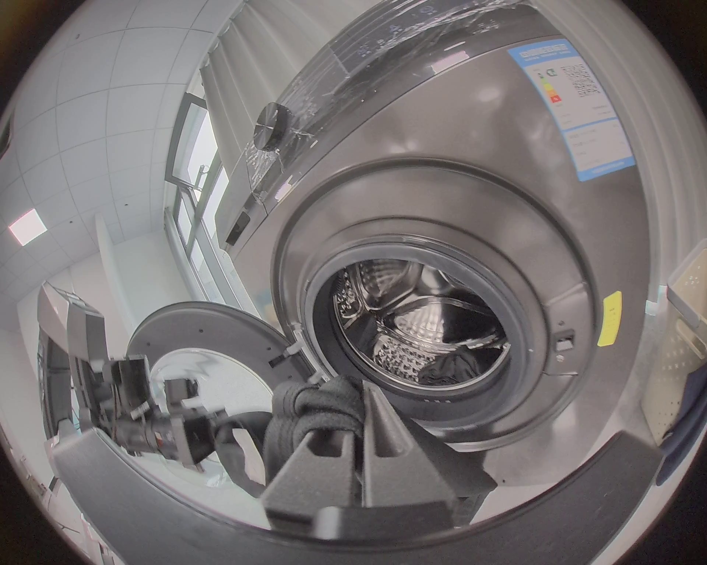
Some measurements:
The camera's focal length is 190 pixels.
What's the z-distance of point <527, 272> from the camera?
It's roughly 125mm from the lens.
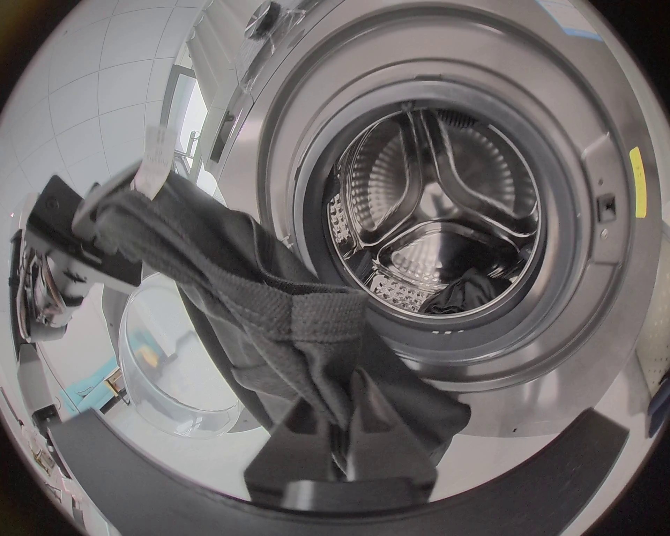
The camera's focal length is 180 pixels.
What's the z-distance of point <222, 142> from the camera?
It's roughly 239mm from the lens.
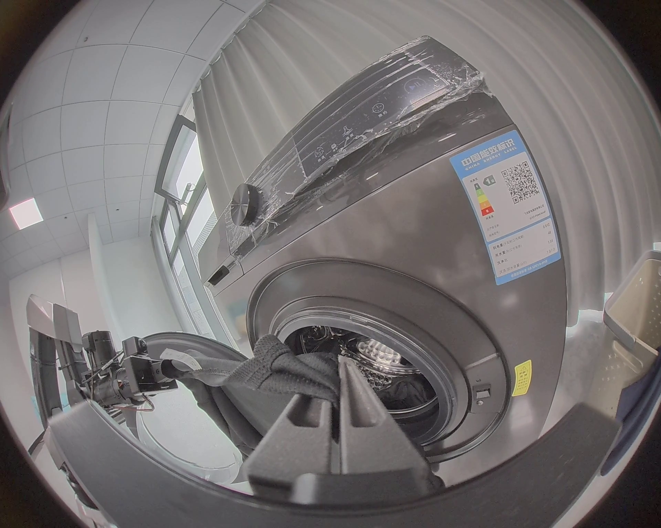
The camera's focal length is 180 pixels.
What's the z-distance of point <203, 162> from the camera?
It's roughly 1126mm from the lens.
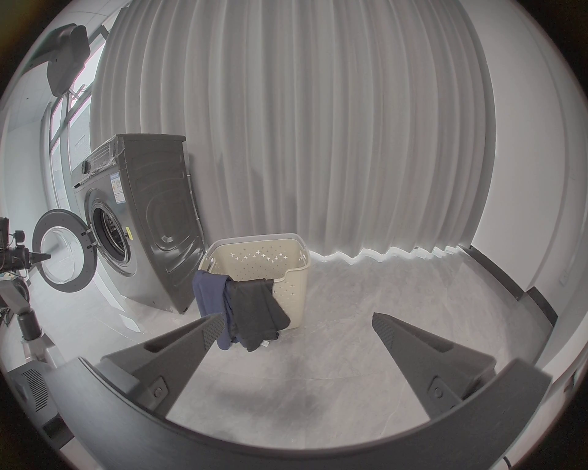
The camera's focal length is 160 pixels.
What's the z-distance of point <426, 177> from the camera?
It's roughly 817mm from the lens.
